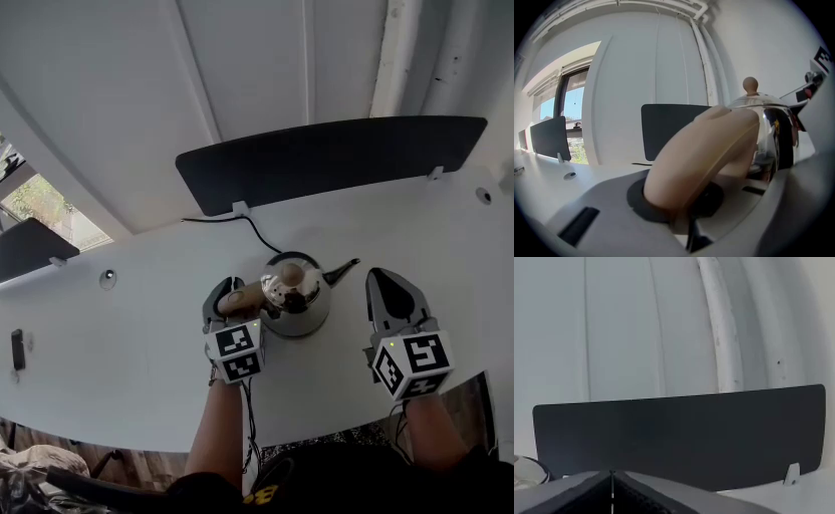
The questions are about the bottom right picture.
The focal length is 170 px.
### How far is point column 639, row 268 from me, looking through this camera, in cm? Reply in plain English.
The camera is 66.0 cm from point column 639, row 268.

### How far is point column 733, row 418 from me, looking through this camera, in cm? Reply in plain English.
The camera is 39.9 cm from point column 733, row 418.

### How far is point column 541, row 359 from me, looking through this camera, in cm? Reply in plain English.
The camera is 56.0 cm from point column 541, row 359.

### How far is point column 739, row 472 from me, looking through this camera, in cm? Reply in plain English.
The camera is 40.0 cm from point column 739, row 472.

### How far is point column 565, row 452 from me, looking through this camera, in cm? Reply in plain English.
The camera is 34.7 cm from point column 565, row 452.

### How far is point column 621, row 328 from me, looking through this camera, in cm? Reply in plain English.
The camera is 63.3 cm from point column 621, row 328.

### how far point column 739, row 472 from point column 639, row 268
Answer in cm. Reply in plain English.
They're about 81.3 cm apart.

